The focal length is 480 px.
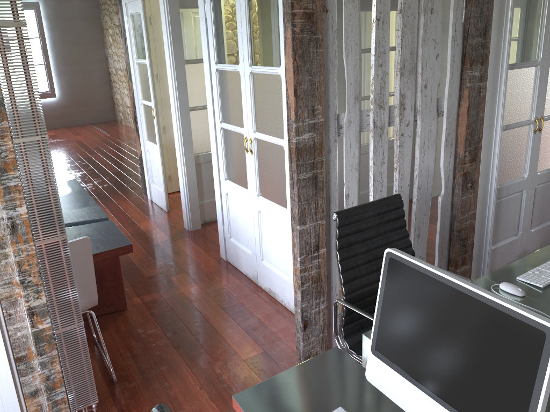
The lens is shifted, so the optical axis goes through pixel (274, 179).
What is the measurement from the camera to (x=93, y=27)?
10.7 meters

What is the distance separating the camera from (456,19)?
9.02 ft

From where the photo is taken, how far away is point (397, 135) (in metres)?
2.71

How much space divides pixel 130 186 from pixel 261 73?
3.72m

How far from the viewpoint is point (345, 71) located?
2395mm

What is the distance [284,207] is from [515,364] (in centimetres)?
208

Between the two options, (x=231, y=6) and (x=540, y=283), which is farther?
(x=231, y=6)

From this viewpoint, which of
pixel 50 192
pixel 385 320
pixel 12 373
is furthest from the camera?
pixel 12 373

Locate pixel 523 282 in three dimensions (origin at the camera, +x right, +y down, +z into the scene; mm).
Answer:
(1072, 444, 2048)

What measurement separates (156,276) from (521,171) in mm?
2906

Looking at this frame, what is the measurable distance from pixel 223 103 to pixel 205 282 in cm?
137

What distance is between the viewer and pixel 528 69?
10.7 feet

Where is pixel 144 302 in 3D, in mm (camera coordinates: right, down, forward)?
(-939, 887, 3429)

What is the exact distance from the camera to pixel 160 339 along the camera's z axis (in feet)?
9.83

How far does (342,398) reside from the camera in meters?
1.45

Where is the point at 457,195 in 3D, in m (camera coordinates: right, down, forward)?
(1.19, 0.11, 3.10)

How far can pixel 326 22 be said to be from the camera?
89.1 inches

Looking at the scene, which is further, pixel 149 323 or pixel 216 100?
pixel 216 100

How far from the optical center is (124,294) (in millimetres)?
3314

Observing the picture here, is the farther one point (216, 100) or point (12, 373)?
point (216, 100)

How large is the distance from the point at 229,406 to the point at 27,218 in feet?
4.54

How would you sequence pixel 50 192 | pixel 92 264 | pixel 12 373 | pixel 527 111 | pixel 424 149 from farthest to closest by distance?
pixel 527 111
pixel 424 149
pixel 92 264
pixel 12 373
pixel 50 192

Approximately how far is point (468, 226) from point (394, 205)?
1.16 metres
